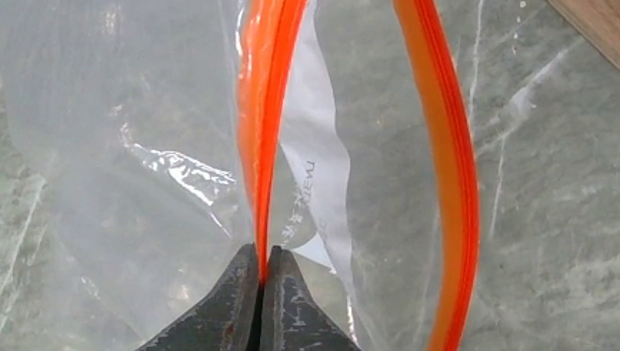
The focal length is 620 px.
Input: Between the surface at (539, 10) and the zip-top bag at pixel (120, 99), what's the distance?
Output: 10.0 in
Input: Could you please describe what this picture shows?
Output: A dark gripper is pinching one orange edge of an open, clear plastic zip-top bag that lies on a grey, marble-patterned surface.
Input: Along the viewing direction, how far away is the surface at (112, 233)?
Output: 14.1 in
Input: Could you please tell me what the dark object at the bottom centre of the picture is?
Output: The gripper's fingertips
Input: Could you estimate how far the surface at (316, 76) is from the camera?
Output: 14.4 in
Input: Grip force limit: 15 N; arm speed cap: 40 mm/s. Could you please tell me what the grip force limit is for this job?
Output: The grip force limit is 15 N.
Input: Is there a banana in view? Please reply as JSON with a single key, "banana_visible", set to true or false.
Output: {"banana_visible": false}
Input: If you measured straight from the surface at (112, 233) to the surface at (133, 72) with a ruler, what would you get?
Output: 3.9 in
